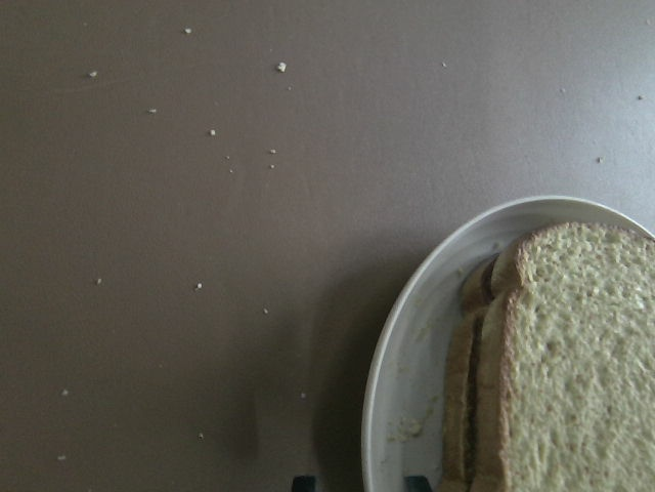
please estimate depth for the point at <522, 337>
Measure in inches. 6.7 inches
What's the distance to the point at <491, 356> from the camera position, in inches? 6.8 inches
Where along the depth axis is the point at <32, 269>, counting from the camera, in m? 0.160 meters
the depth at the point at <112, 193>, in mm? 172 millimeters
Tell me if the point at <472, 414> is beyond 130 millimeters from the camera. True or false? true
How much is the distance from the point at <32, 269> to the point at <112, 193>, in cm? 3.7 centimeters
